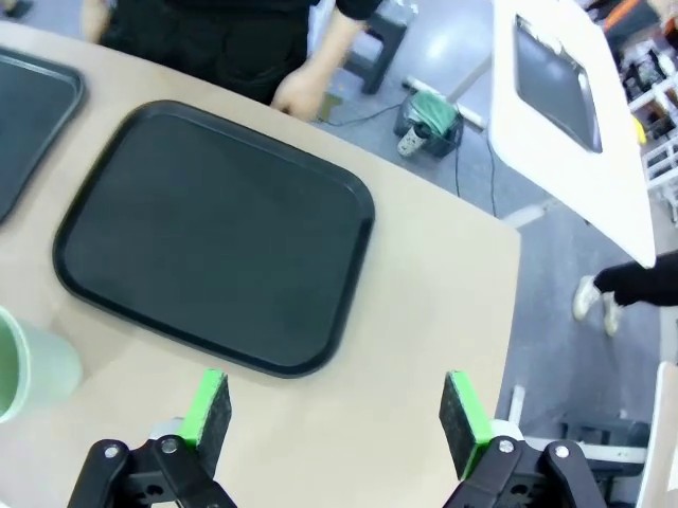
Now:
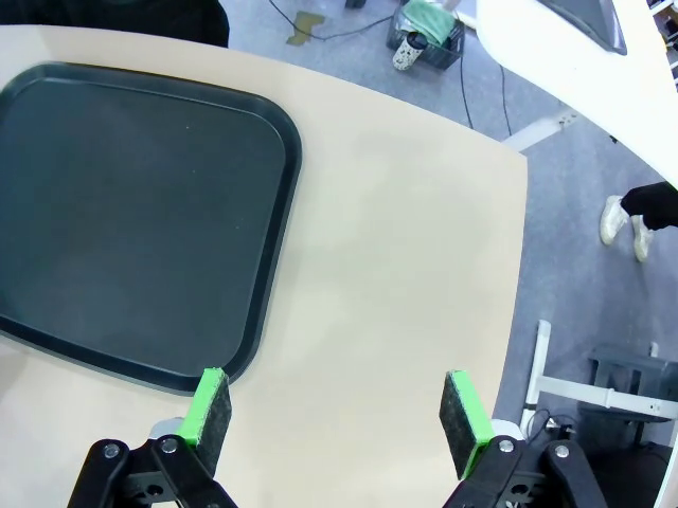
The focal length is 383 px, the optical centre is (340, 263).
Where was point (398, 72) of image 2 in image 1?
[402, 158]
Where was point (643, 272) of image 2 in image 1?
[612, 346]
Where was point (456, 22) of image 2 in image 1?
[456, 115]
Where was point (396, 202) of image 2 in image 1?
[434, 259]
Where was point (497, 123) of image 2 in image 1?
[485, 208]
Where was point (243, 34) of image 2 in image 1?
hidden
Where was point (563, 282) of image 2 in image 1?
[537, 352]
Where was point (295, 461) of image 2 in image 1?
[356, 442]
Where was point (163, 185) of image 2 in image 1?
[277, 225]
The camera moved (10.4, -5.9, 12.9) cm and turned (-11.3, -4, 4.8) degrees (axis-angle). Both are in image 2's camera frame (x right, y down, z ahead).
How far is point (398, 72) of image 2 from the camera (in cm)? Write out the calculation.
In image 1: (402, 158)
Lens distortion: too large to triangulate
Depth ≈ 135.9 cm
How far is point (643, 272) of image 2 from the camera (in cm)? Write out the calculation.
In image 1: (612, 346)
Lens distortion: too large to triangulate
Depth ≈ 161.1 cm
